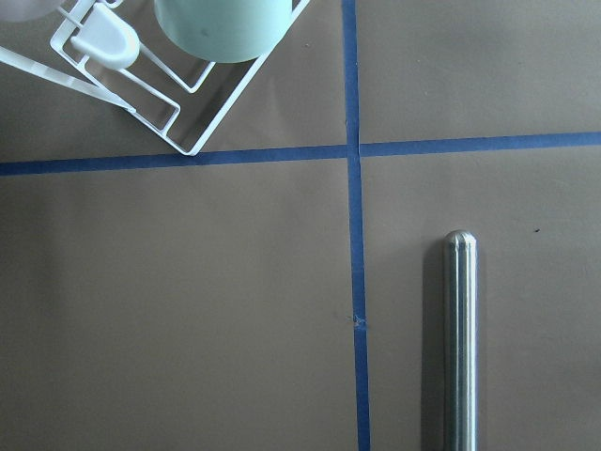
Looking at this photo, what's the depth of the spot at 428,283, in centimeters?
Roughly 34.1 cm
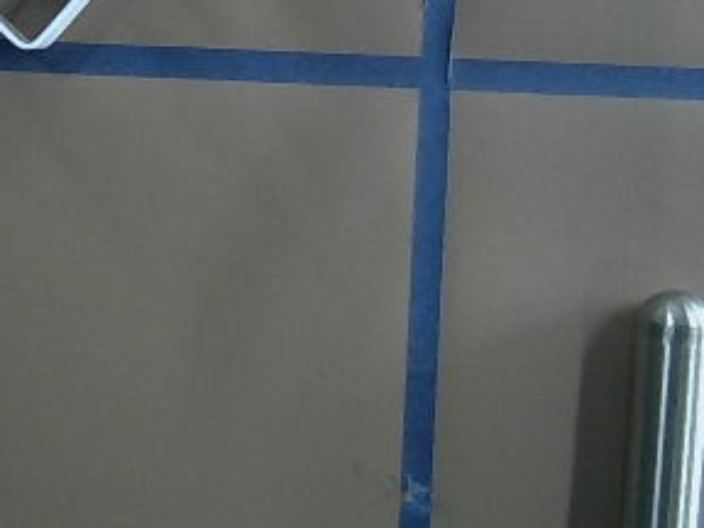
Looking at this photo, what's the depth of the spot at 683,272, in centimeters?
Roughly 36.1 cm
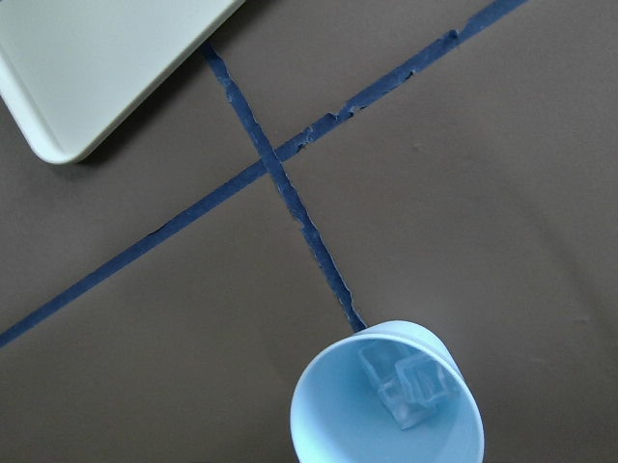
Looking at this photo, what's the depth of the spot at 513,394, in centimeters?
Roughly 24.0 cm
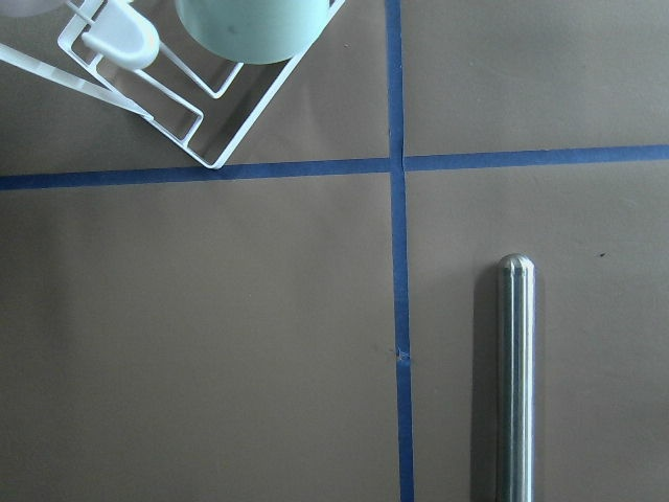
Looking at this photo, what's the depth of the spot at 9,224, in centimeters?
Roughly 34.4 cm
